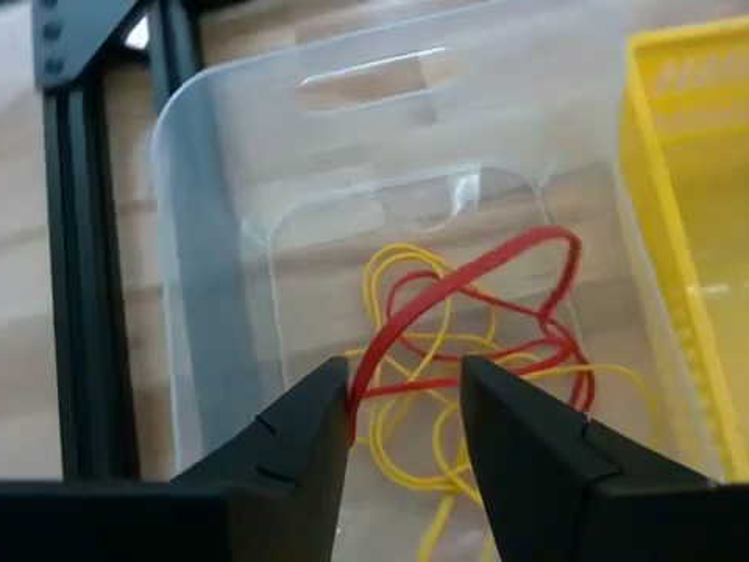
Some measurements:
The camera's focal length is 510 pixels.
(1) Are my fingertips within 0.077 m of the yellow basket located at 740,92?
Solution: no
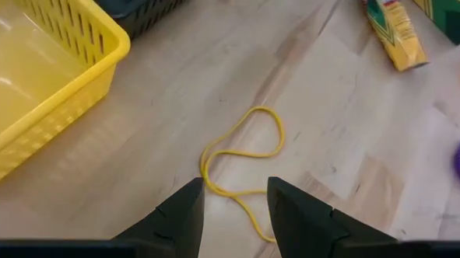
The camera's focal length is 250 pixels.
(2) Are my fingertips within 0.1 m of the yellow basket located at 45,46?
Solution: no
